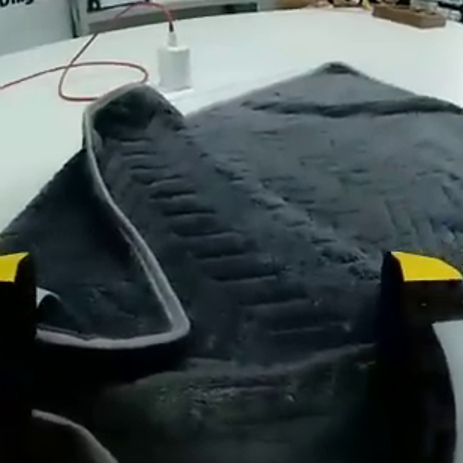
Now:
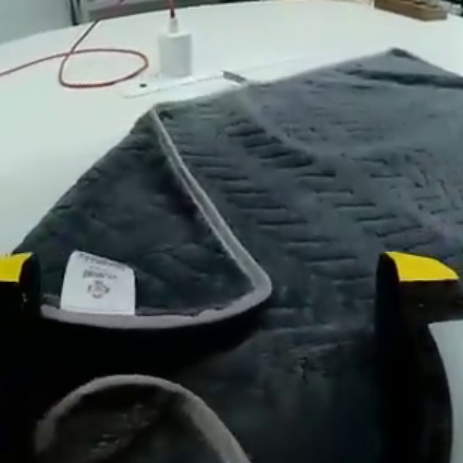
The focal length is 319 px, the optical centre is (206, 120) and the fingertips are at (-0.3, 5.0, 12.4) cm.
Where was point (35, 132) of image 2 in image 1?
[35, 147]
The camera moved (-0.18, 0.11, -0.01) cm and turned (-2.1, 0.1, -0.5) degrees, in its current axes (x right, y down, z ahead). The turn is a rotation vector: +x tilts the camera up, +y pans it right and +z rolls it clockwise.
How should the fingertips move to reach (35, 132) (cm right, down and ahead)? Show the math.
In image 1: (35, 147)
Lens distortion: too large to triangulate
Depth by eye ≈ 30.0 cm
Right of the camera ≈ -18.0 cm
Down from the camera ≈ 1.3 cm
Offset = (right, down, depth) − fingertips = (-18.0, 1.3, 30.0) − (-0.3, 5.0, 12.4) = (-17.7, -3.7, 17.6) cm
Between the fingers? no
